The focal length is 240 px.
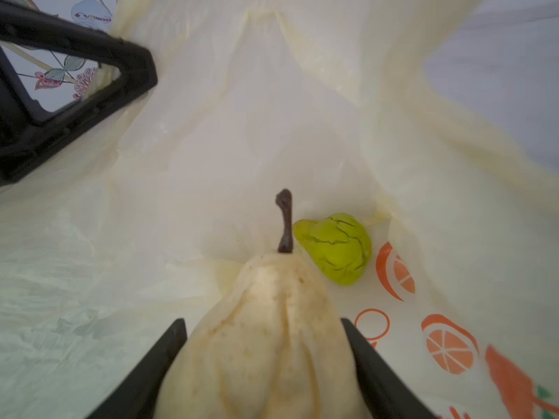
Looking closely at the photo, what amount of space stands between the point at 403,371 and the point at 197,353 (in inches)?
9.78

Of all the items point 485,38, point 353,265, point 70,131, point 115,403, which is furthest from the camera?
point 485,38

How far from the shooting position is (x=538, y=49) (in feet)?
0.943

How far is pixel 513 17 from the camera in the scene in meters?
0.304

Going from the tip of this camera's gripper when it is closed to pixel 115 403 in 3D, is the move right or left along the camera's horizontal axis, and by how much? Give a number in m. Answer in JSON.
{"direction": "left", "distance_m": 0.034}

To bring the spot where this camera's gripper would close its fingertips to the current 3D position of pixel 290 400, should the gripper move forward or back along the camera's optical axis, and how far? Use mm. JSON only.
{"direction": "back", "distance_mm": 30}

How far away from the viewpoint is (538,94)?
0.276 meters

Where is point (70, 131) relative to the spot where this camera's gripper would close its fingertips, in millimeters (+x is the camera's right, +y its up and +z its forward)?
(-94, 82, 8)

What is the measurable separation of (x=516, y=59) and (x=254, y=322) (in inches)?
16.06

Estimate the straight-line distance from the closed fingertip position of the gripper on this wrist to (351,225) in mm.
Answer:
160

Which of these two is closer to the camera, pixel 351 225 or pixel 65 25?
pixel 65 25

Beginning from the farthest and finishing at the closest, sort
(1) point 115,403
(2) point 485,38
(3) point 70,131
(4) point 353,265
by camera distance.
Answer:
(2) point 485,38
(4) point 353,265
(3) point 70,131
(1) point 115,403

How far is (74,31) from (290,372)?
12.7 centimetres

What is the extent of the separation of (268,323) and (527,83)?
0.386 metres

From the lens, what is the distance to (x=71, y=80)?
1.468 feet

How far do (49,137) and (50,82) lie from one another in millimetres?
523

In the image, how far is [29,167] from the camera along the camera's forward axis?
0.096 meters

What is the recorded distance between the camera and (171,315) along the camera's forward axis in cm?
26.4

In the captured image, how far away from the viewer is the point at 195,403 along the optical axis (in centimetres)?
6.2

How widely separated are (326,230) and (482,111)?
231 millimetres

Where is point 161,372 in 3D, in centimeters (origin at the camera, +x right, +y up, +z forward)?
(-3.6, -4.6, 7.0)

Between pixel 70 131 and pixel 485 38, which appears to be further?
pixel 485 38

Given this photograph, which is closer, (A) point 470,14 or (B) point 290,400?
(B) point 290,400

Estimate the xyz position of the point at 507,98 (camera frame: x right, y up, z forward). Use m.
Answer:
(0.257, 0.118, 0.283)

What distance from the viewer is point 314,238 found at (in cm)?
23.8

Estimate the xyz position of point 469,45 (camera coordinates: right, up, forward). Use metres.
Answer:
(0.238, 0.194, 0.309)

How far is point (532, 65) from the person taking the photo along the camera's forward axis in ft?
0.934
